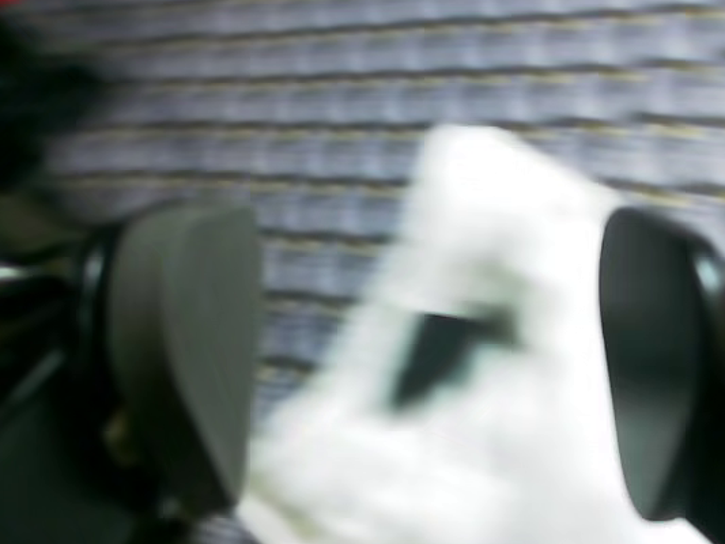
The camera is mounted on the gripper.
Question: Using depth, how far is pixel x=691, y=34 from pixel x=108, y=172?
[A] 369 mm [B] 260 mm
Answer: [B] 260 mm

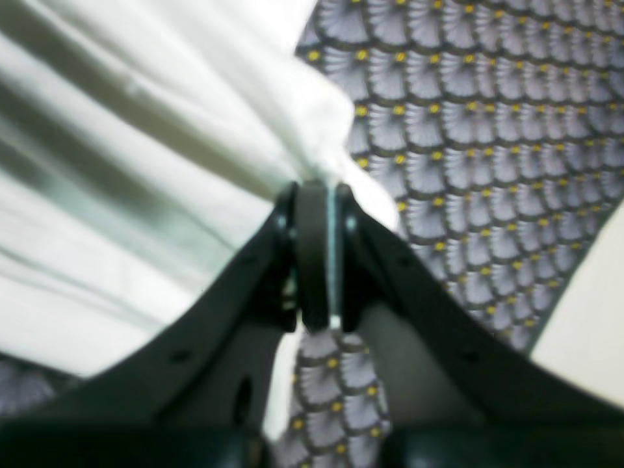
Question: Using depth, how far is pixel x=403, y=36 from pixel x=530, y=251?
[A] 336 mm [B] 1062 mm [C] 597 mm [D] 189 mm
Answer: [D] 189 mm

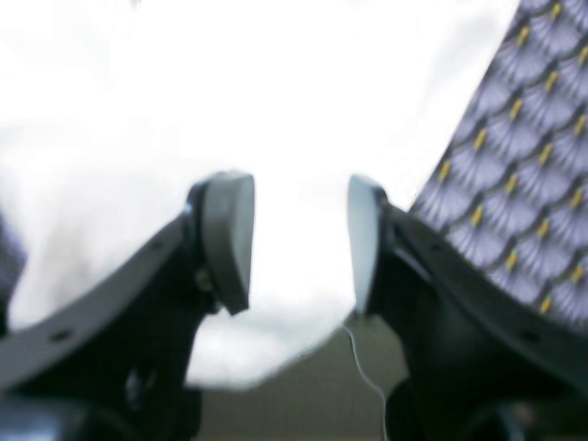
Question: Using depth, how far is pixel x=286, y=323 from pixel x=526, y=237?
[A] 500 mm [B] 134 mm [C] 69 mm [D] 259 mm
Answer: [B] 134 mm

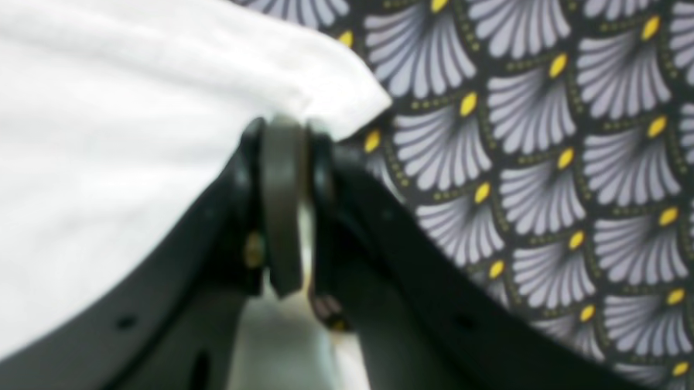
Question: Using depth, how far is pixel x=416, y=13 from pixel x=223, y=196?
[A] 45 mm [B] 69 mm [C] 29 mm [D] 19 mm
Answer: [B] 69 mm

